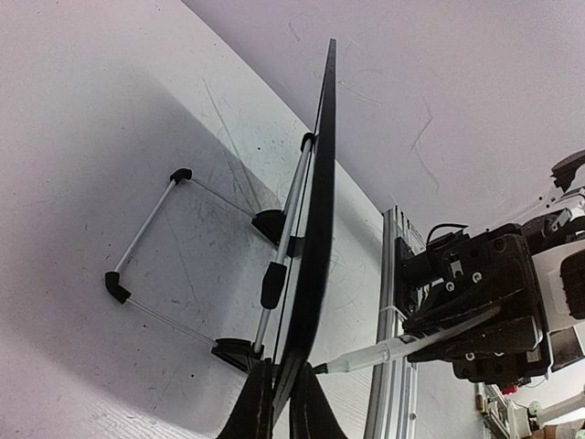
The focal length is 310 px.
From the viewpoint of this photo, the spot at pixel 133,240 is 9 inches away.
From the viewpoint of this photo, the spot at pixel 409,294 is 21 inches away.
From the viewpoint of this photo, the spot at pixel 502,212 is 25 inches away.
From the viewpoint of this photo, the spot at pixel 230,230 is 13 inches away.
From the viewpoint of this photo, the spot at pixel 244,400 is 3 inches away.
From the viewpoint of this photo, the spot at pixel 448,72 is 20 inches away.
